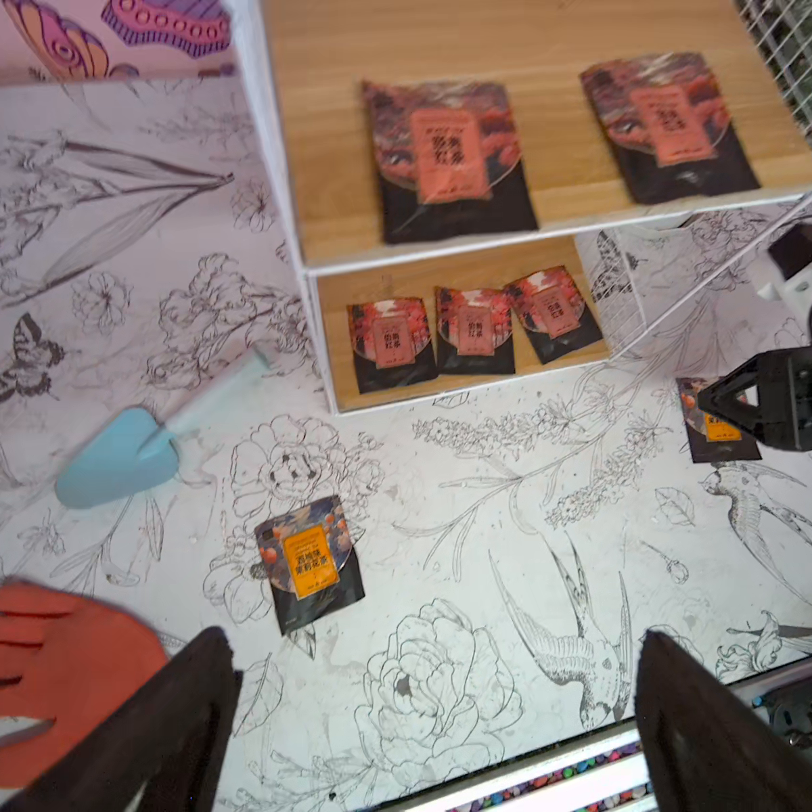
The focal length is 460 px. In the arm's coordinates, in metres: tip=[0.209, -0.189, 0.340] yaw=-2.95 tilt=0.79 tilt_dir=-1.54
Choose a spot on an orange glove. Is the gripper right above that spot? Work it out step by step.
Orange glove: at (77, 652)
Spot straight below the gripper: (379, 577)
Error right in the image ≈ -0.231 m
Error up in the image ≈ -0.051 m
Image right, in the arm's axes = (cos(yaw), sin(yaw)) = (cos(-2.95), sin(-2.95)) = (-0.982, -0.190)
Image up, in the arm's axes = (-sin(yaw), cos(yaw)) = (0.190, -0.982)
Move = error right · image right + error up · image up = -0.231 · (-0.982, -0.190) + (-0.051) · (0.190, -0.982) = (0.217, 0.094) m
Target = tip + move = (0.209, -0.189) + (0.217, 0.094) = (0.426, -0.095) m
Length of the move = √(0.217² + 0.094²) = 0.236 m
Lined up (within 0.02 m)? 0.236 ≥ 0.02, so no
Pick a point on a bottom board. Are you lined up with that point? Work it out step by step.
Bottom board: at (506, 268)
Spot straight below the gripper: (379, 577)
Error right in the image ≈ 0.124 m
Error up in the image ≈ 0.292 m
Image right, in the arm's axes = (cos(yaw), sin(yaw)) = (cos(-2.95), sin(-2.95)) = (-0.982, -0.190)
Image up, in the arm's axes = (-sin(yaw), cos(yaw)) = (0.190, -0.982)
Move = error right · image right + error up · image up = 0.124 · (-0.982, -0.190) + 0.292 · (0.190, -0.982) = (-0.066, -0.310) m
Target = tip + move = (0.209, -0.189) + (-0.066, -0.310) = (0.143, -0.499) m
Length of the move = √((-0.066)² + (-0.310)²) = 0.317 m
Lined up (within 0.02 m)? 0.317 ≥ 0.02, so no
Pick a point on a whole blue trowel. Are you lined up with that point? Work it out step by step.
Whole blue trowel: at (127, 461)
Spot straight below the gripper: (379, 577)
Error right in the image ≈ -0.223 m
Error up in the image ≈ 0.091 m
Image right, in the arm's axes = (cos(yaw), sin(yaw)) = (cos(-2.95), sin(-2.95)) = (-0.982, -0.190)
Image up, in the arm's axes = (-sin(yaw), cos(yaw)) = (0.190, -0.982)
Move = error right · image right + error up · image up = -0.223 · (-0.982, -0.190) + 0.091 · (0.190, -0.982) = (0.236, -0.047) m
Target = tip + move = (0.209, -0.189) + (0.236, -0.047) = (0.445, -0.236) m
Length of the move = √(0.236² + (-0.047)²) = 0.241 m
Lined up (within 0.02 m)? 0.241 ≥ 0.02, so no
